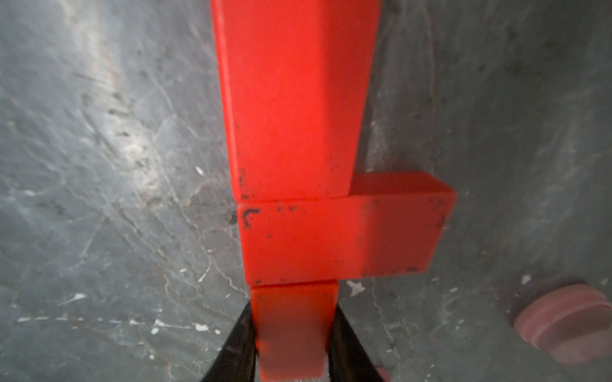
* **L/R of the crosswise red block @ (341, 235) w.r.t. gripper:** right
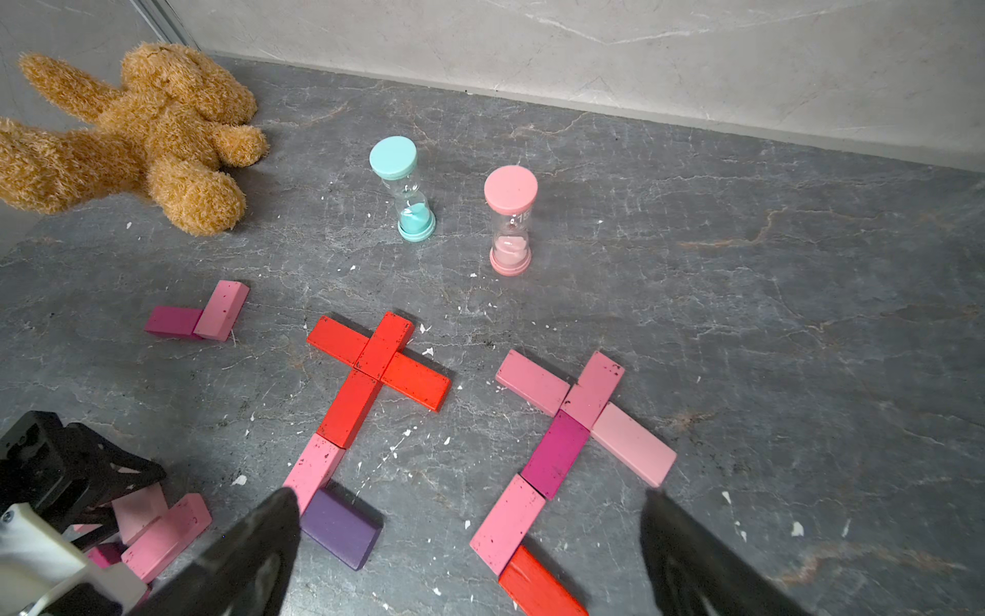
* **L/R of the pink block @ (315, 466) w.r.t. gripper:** left
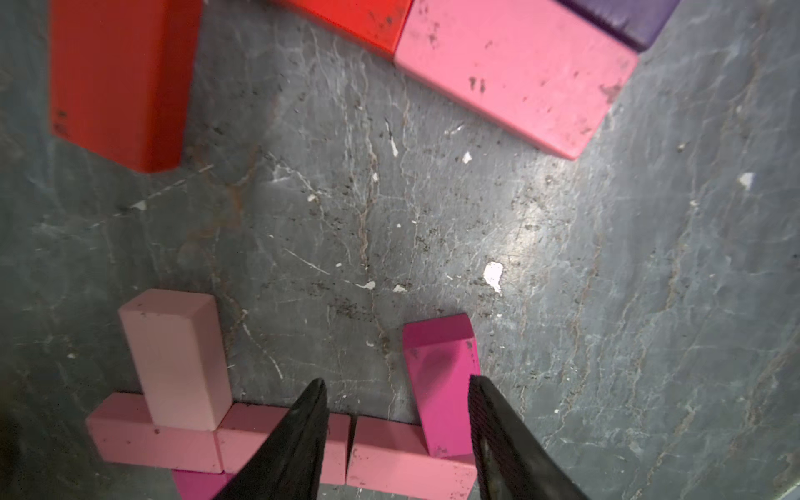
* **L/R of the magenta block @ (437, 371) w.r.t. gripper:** right
